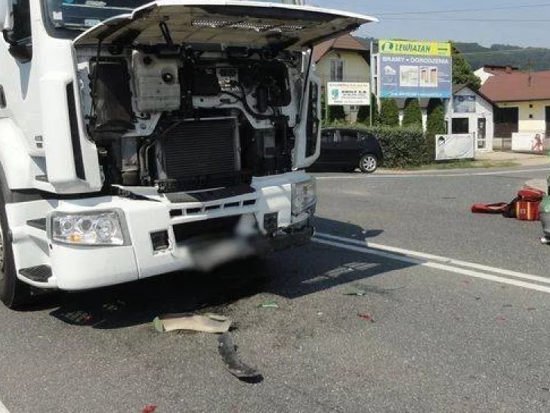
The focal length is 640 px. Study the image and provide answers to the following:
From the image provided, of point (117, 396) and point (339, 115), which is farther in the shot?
point (339, 115)

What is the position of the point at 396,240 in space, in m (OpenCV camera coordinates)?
(1.57, 0.44, 8.30)

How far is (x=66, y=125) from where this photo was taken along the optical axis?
4593 mm

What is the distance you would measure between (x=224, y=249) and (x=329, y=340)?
1.11m

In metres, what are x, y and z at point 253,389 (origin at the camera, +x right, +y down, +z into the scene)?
(-0.13, 1.10, 3.98)

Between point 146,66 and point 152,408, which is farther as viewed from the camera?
point 146,66

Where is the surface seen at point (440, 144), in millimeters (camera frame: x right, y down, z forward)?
(7460, -2785, 28642)

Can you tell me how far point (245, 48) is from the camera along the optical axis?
5.29 m

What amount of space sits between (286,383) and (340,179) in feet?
50.3

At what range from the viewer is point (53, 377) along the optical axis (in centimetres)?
430

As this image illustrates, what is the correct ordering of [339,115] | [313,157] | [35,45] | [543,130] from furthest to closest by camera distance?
[543,130] → [339,115] → [313,157] → [35,45]

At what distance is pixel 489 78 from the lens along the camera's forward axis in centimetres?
6199

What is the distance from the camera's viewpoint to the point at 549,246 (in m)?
7.70

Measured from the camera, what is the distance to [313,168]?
2274cm

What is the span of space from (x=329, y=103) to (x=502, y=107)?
23941mm

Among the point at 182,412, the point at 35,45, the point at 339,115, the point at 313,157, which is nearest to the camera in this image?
the point at 182,412

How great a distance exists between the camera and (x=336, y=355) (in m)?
4.45

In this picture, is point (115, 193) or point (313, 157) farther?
point (313, 157)

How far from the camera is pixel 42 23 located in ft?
15.1

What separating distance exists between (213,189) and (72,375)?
5.53 ft

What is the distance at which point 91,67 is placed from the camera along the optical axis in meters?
4.65

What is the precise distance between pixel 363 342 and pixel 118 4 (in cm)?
315

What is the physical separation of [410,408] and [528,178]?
17562 mm
